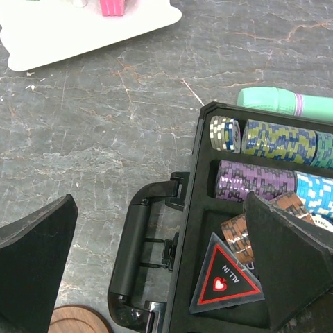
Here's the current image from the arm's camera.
Find the left/right offset of the teal cylinder near x=332, y=110 relative to the tips of the gripper. A rough figure will do.
=> For the teal cylinder near x=332, y=110: 20cm right.
How much reach is still needed along the approach axis to get level with the teal cylinder near x=332, y=110? A rough figure will do.
=> Still 19cm.
